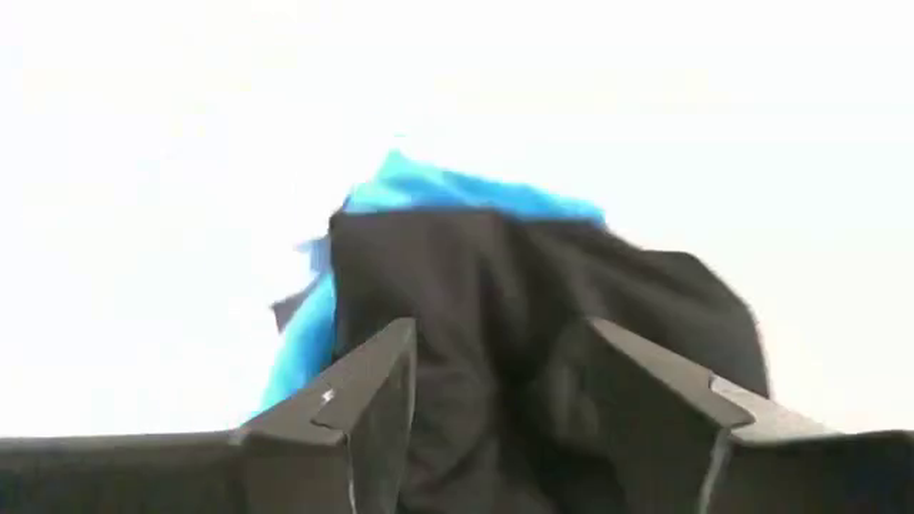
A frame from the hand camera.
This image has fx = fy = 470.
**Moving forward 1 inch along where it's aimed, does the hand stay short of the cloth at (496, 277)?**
Yes

